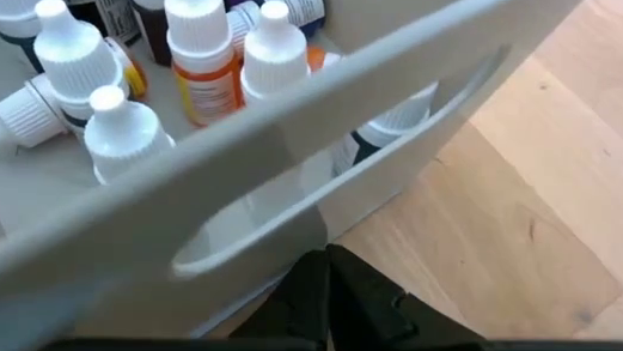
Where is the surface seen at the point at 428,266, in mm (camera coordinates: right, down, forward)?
(33, 26, 111)

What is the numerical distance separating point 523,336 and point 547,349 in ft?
0.254

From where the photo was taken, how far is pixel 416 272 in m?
0.110

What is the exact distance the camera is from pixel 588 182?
0.133 meters

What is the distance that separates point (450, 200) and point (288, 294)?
72 mm

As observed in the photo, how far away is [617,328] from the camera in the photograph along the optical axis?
0.108m

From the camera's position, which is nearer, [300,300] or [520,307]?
[300,300]

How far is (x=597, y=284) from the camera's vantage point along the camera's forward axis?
0.376 feet

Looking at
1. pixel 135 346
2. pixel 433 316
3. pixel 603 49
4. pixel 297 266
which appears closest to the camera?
pixel 135 346

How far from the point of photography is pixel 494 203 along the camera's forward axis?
0.125m

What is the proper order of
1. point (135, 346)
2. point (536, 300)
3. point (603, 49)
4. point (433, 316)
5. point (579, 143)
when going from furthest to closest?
point (603, 49)
point (579, 143)
point (536, 300)
point (433, 316)
point (135, 346)

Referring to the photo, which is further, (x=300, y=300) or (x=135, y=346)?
(x=300, y=300)

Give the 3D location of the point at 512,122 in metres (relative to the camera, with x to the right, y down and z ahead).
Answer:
(0.072, -0.019, 0.144)

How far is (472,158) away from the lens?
134mm

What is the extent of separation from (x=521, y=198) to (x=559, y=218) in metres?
0.012

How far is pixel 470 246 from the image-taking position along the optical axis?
11.6cm

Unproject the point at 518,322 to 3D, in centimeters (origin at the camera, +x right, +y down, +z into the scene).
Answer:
(5.4, 3.9, 10.2)

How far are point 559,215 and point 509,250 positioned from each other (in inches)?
0.92

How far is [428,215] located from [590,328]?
5.1 centimetres

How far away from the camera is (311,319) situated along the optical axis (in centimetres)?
6.3

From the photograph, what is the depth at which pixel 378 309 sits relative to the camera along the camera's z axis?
68 millimetres

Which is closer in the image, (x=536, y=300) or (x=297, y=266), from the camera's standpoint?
(x=297, y=266)

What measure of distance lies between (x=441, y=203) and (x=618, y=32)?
127mm
